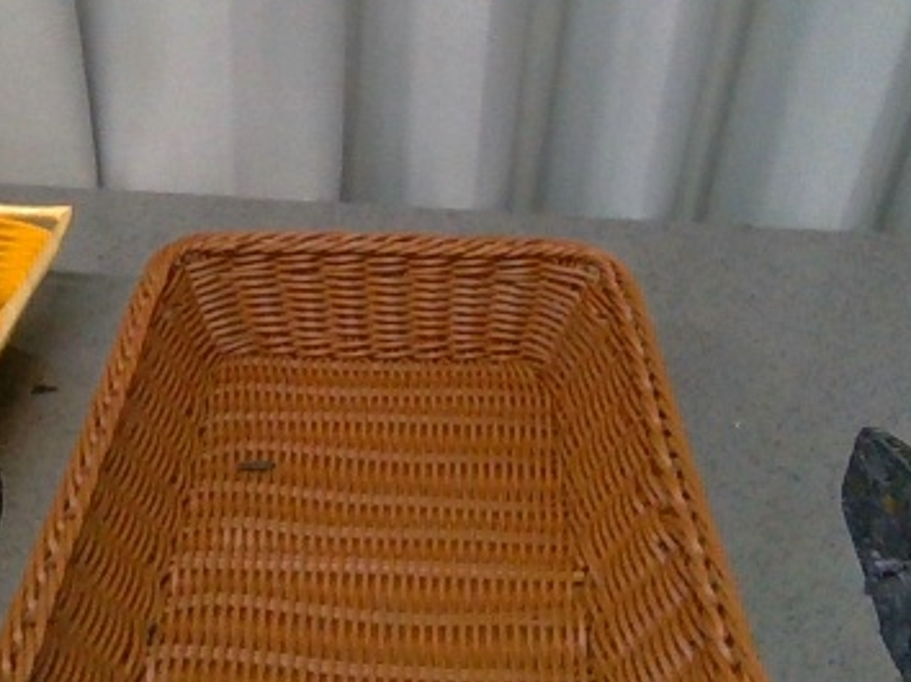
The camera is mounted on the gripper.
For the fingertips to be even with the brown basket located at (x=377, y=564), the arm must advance 218 millimetres.
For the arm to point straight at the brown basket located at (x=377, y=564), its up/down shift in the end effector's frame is 262 millimetres down.
